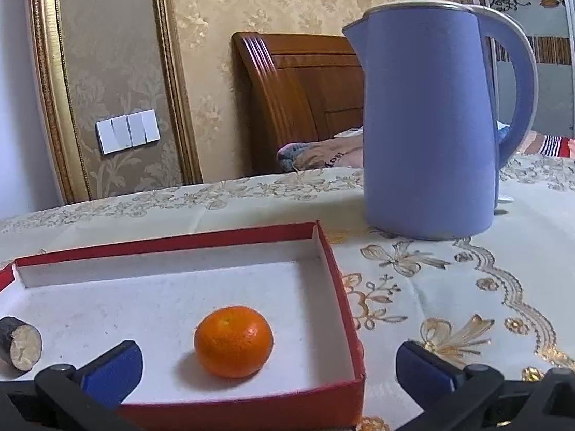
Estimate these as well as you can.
**Width across the tangerine near <234, 339>, please. [mm]**
I'd estimate 44 mm.

**What's the distance to the blue kettle near <433, 152> from the camera position? [mm]**
Somewhere near 324 mm.

**From the camera, how far is the tangerine near <234, 339>? [mm]**
Roughly 203 mm from the viewpoint.

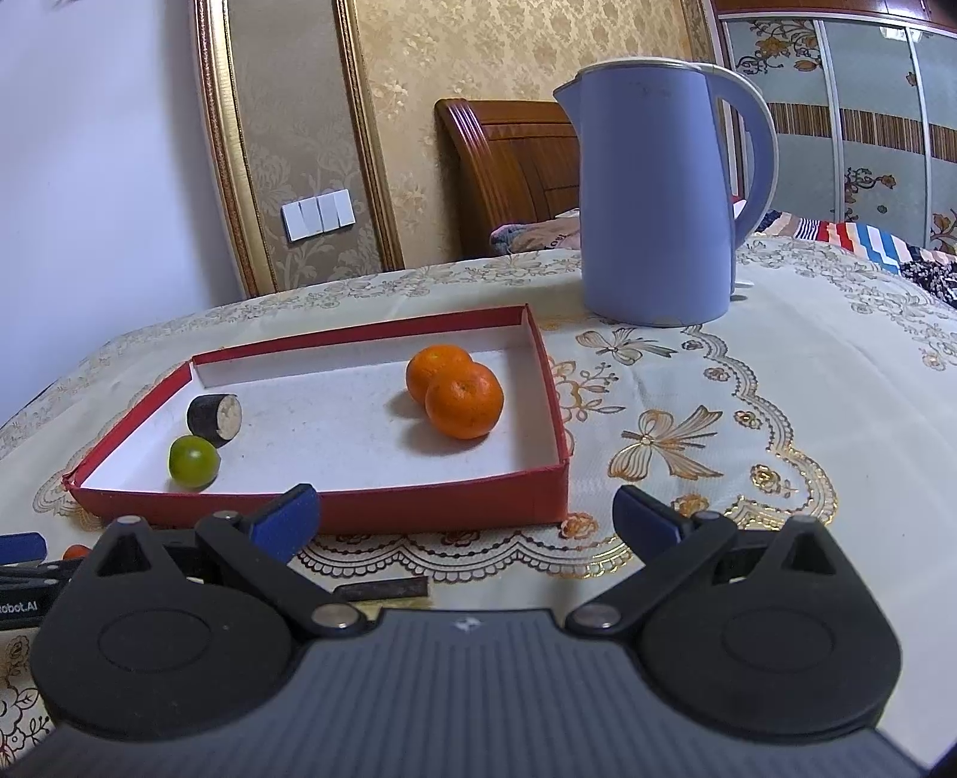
**What's the distance to the tangerine near <463, 398> from the camera position? [mm]**
Somewhere near 234 mm.

**From the camera, how far is the wooden bed headboard near <516, 149>? [mm]**
Roughly 1219 mm from the viewpoint.

